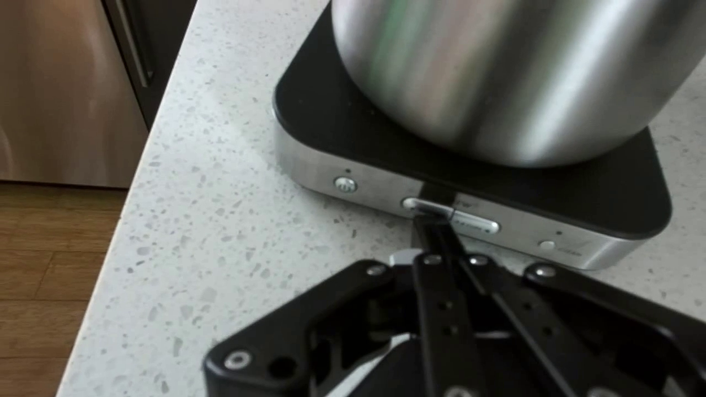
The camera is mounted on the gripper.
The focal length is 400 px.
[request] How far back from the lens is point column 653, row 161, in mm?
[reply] 181 millimetres
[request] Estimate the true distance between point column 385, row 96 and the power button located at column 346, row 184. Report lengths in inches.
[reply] 1.5 inches
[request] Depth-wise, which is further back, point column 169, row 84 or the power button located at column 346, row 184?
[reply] point column 169, row 84
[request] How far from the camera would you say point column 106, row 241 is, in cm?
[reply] 111.1 centimetres
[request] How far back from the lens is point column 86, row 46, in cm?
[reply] 75.7 centimetres
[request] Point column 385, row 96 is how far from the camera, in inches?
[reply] 6.4 inches
